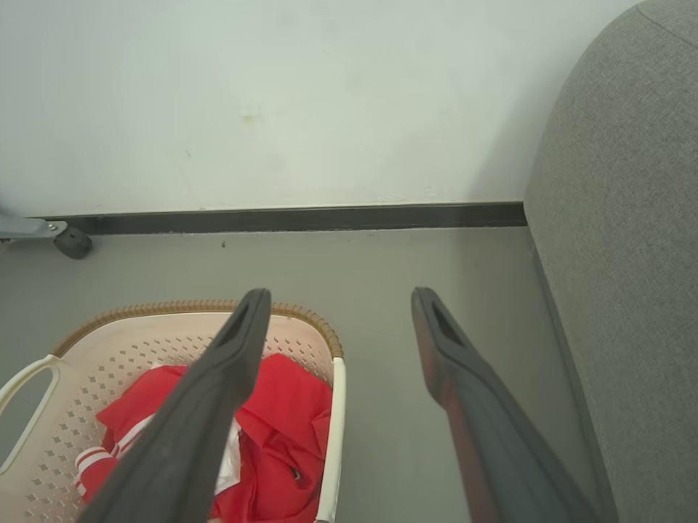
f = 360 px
farther item, the point at (587, 187) vs the point at (647, 166) - The point at (587, 187).
the point at (538, 285) depth - 48.0 cm.
depth of the point at (69, 237) - 65.3 cm.
the point at (623, 367) depth value - 22.5 cm.
the point at (623, 367) ↔ the point at (587, 187) distance - 14.6 cm.
